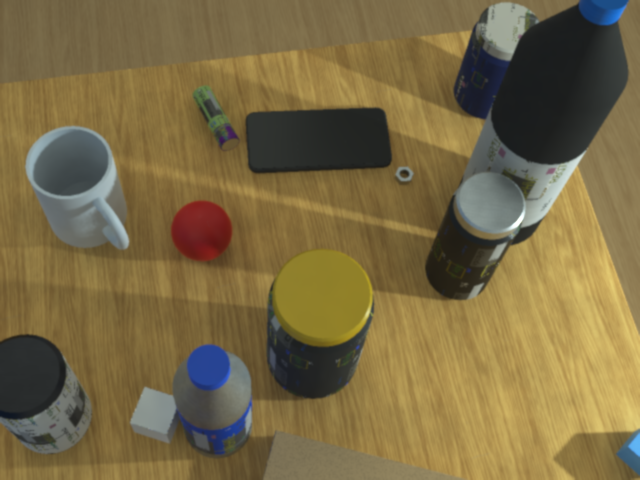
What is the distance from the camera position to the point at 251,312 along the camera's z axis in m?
0.819

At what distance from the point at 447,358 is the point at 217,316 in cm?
21.5

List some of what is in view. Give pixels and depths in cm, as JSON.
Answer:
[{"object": "battery", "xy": [215, 118], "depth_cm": 88.6}, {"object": "bottle", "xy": [553, 103], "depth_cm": 65.7}]

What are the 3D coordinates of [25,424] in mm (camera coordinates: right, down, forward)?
(-220, 138, 659)

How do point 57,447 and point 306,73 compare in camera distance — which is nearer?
point 57,447

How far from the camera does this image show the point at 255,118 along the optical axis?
0.903 meters

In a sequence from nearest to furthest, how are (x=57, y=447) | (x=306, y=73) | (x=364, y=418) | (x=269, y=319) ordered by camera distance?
(x=269, y=319) → (x=57, y=447) → (x=364, y=418) → (x=306, y=73)

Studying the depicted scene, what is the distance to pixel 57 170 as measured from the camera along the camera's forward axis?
2.712 feet

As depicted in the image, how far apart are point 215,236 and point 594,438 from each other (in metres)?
0.384

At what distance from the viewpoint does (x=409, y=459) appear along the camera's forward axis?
769 mm

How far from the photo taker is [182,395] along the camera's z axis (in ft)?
2.133

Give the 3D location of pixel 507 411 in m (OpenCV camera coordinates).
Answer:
(0.168, 0.154, 0.793)

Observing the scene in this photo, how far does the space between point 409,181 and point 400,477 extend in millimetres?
296

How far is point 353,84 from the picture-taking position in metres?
0.940

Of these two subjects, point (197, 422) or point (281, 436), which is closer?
point (197, 422)

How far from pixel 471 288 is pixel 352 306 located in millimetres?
180

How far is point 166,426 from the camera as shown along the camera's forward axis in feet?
2.413

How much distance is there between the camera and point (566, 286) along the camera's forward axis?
851 millimetres
